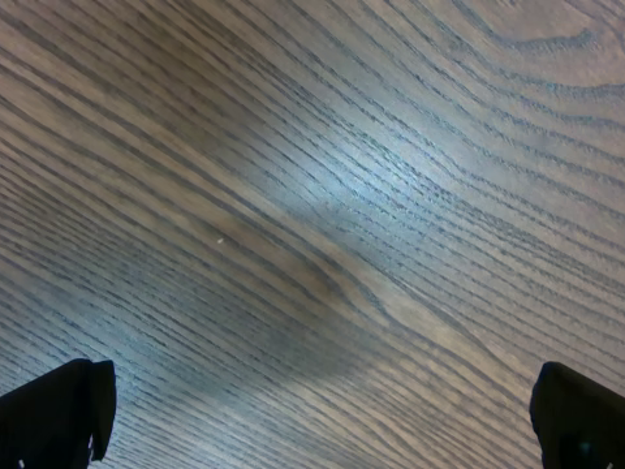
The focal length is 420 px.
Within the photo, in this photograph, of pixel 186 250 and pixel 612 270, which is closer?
pixel 186 250

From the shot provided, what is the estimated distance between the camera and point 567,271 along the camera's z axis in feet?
0.59

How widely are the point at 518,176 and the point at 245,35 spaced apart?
0.381 ft

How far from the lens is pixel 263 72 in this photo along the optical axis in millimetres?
146

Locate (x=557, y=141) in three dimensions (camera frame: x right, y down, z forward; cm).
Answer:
(9.7, -3.7, 16.7)

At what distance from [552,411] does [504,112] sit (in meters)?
0.11

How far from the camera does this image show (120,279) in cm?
15.2

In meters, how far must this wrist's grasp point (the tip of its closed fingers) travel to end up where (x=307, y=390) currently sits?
0.08

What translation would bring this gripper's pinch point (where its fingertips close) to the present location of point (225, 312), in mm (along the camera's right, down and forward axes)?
(-31, -5, 65)

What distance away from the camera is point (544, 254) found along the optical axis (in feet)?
0.58

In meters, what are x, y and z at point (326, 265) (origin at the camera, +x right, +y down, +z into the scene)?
(0.005, 0.012, 0.162)

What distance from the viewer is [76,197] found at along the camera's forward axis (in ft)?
0.47

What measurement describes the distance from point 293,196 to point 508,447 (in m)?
0.15

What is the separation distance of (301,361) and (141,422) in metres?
0.07

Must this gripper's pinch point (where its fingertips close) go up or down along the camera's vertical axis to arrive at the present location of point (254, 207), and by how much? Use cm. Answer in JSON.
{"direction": "up", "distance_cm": 4.4}

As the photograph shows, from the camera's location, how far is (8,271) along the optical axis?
14.6 centimetres

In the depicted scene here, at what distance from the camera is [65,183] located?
0.470 ft

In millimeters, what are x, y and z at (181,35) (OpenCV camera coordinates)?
(-44, -66, 140)

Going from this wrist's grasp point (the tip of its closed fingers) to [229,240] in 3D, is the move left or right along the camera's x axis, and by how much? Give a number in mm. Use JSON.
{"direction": "left", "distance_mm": 28}

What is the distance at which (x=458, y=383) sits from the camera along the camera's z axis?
181mm

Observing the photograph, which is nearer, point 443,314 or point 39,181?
point 39,181

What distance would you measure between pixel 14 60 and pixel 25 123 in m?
0.02

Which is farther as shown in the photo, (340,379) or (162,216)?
(340,379)

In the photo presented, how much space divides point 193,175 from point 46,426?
3.67 inches

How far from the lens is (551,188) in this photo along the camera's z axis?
171 millimetres
